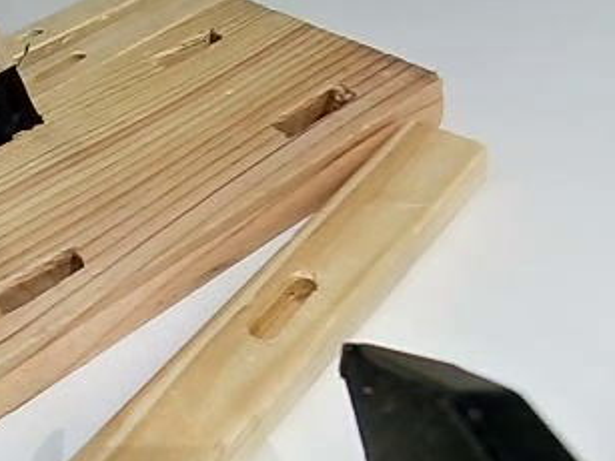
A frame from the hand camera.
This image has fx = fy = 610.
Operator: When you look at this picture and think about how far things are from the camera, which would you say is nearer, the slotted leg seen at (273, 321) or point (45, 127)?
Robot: The slotted leg seen at (273, 321)
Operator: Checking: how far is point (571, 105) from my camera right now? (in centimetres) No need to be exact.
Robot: 29 centimetres
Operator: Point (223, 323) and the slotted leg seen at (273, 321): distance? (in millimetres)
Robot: 16 millimetres
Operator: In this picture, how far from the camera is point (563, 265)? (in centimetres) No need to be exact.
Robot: 23 centimetres
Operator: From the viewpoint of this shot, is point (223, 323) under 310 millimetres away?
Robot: Yes
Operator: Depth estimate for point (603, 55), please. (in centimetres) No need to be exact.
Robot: 32 centimetres
